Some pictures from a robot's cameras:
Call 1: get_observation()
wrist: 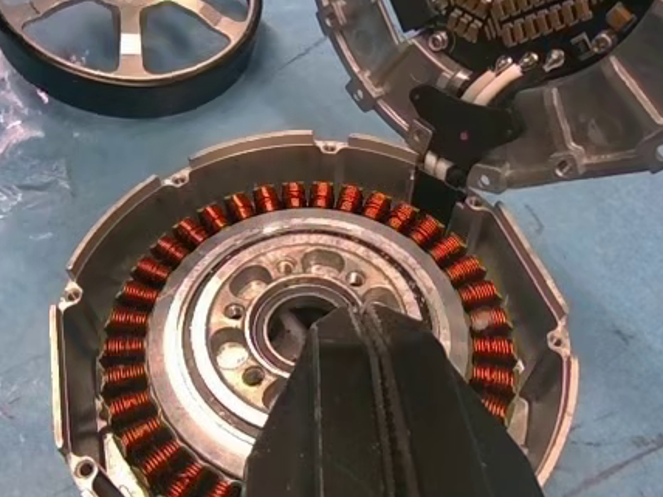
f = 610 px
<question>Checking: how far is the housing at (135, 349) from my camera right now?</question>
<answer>11.6 centimetres</answer>
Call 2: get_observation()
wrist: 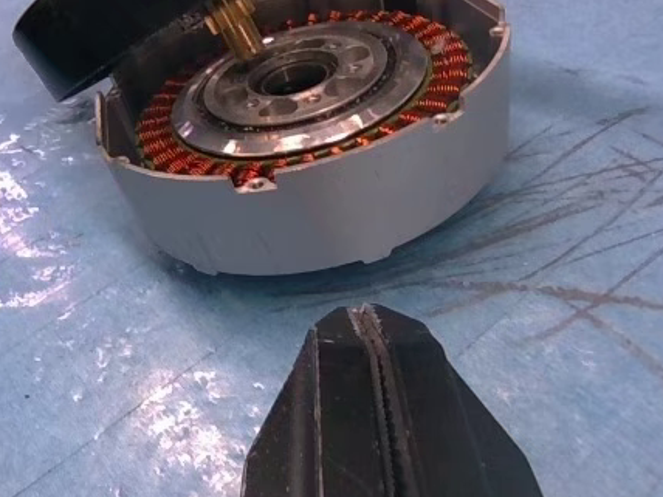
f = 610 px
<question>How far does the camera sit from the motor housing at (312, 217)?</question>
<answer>10.7 centimetres</answer>
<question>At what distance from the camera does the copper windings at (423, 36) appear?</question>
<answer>13.8 centimetres</answer>
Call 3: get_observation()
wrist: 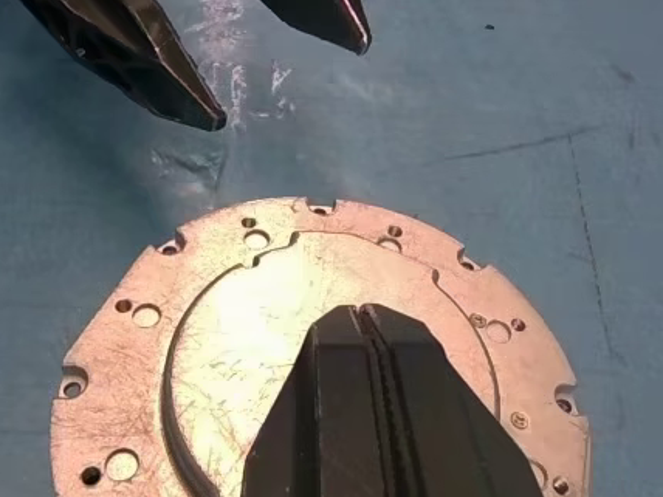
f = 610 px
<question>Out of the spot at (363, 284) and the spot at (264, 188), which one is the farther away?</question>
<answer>the spot at (264, 188)</answer>
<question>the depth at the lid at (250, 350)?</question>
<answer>10.5 centimetres</answer>
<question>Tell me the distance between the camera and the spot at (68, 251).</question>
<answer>15.6 centimetres</answer>
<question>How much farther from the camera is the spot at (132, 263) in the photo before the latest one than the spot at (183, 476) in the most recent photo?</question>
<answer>5.8 centimetres</answer>
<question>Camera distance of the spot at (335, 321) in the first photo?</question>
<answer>9.1 centimetres</answer>
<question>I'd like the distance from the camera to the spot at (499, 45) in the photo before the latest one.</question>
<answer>12.3 centimetres</answer>
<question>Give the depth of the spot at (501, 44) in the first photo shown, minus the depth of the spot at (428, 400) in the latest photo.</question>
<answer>4.8 centimetres</answer>
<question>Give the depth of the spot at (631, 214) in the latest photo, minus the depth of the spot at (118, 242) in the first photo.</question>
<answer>7.1 centimetres</answer>
